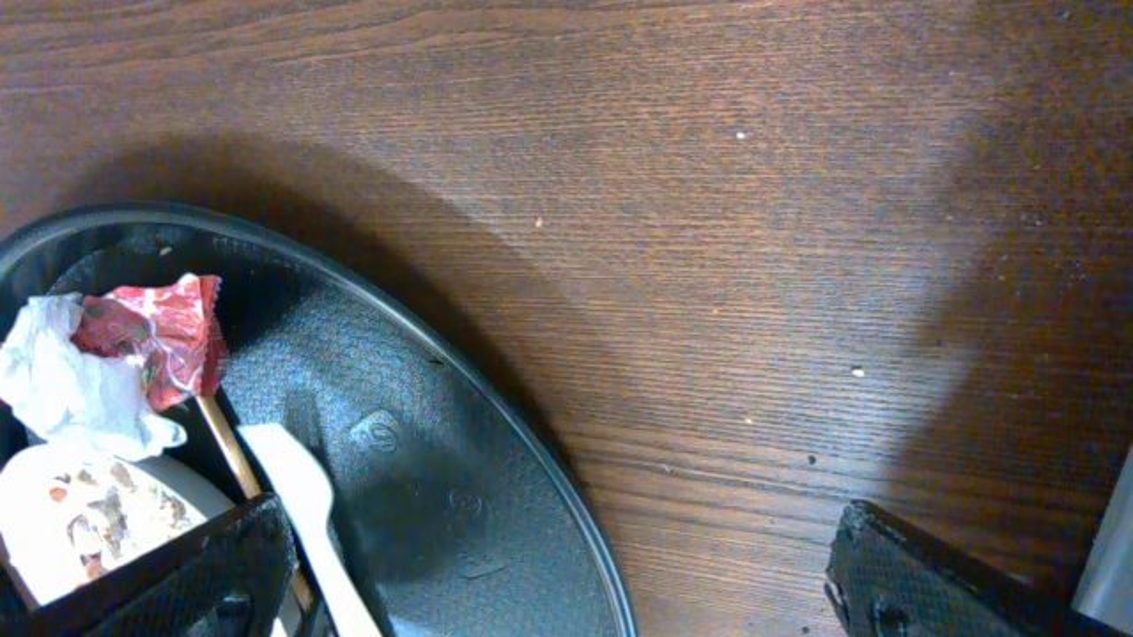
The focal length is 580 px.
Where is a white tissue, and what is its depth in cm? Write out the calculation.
Pixel: (73, 391)
Edge pixels: (32, 429), (119, 360)
Size in pixels = sqrt((119 - 32)**2 + (429 - 360)**2) = 111 px
Physical size ~ 4.6 cm
Distance = focal length * physical size / size in pixels = 580 * 4.6 / 111 = 24.0 cm
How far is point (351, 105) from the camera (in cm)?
19.1
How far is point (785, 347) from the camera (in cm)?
17.7
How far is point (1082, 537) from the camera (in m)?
0.170
